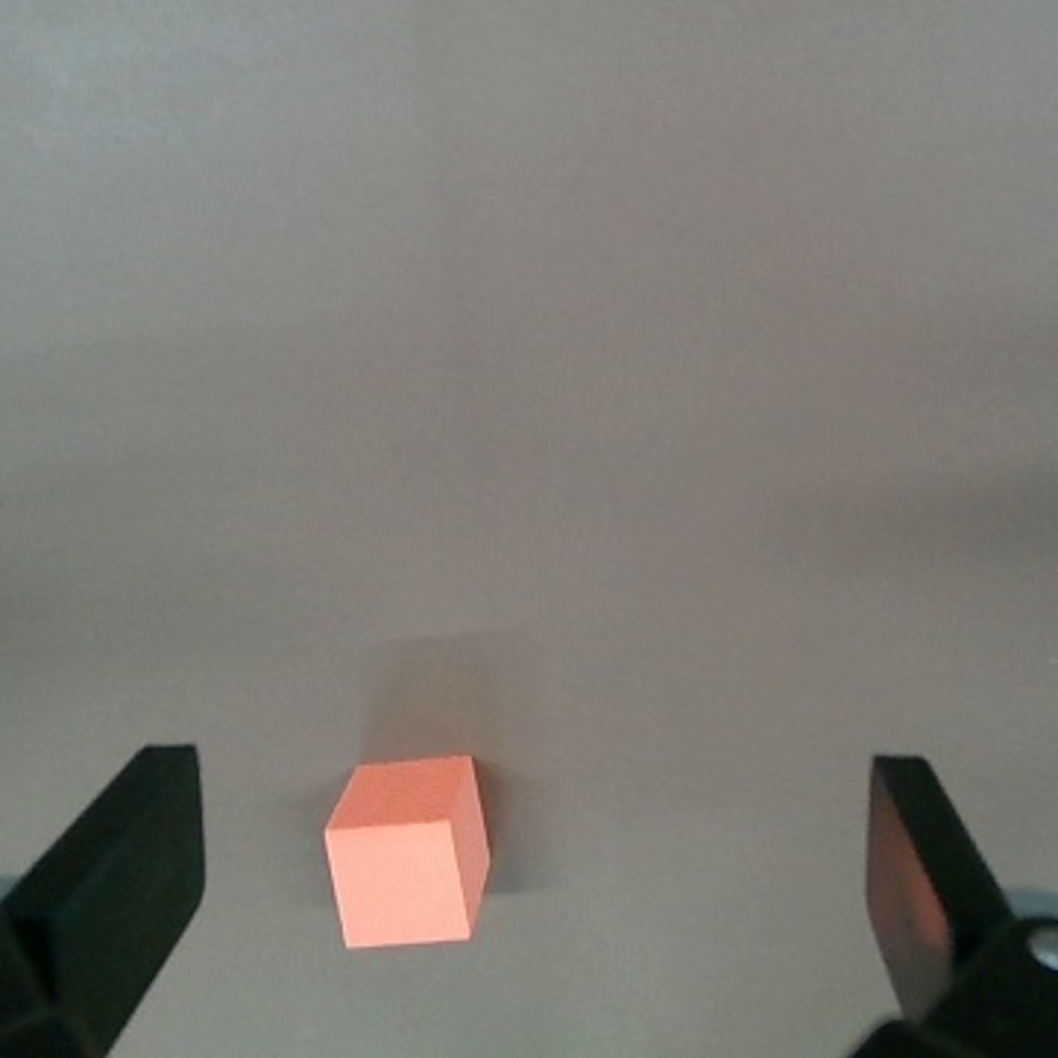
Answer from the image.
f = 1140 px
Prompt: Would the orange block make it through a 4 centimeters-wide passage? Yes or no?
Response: no

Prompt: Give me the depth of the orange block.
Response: roughly 51.9 centimeters

